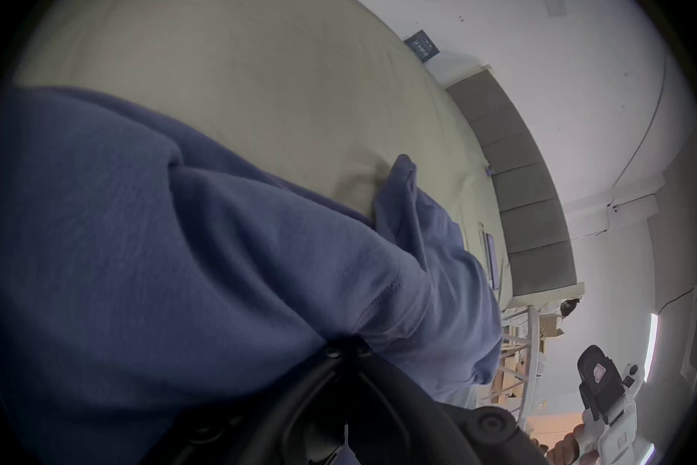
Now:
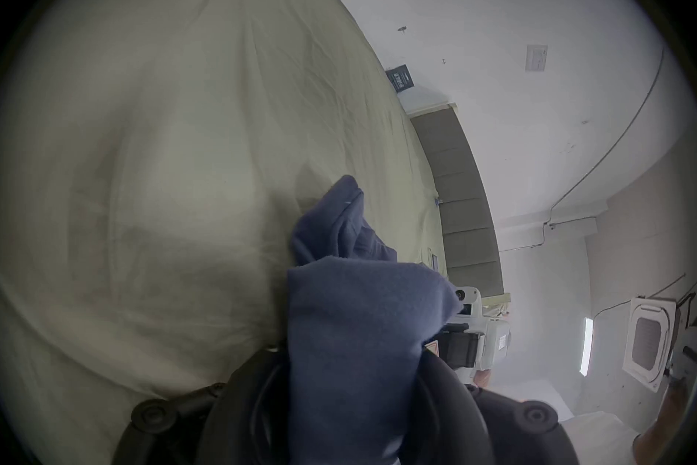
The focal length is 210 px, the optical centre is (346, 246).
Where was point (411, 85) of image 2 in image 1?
[436, 51]
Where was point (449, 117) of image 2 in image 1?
[487, 80]
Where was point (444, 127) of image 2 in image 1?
[483, 91]
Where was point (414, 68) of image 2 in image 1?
[433, 32]
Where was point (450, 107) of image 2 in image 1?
[485, 69]
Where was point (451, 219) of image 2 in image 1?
[507, 192]
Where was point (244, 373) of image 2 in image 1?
on the gripper
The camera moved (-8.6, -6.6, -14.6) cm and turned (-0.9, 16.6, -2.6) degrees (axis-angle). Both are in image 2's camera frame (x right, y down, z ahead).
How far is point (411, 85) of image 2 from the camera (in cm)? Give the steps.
Match in image 1: (436, 51)
Lens distortion: too large to triangulate
Depth by eye ≈ 94.2 cm
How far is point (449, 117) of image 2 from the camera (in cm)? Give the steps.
Match in image 1: (487, 80)
Lens distortion: too large to triangulate
Depth by eye ≈ 101.7 cm
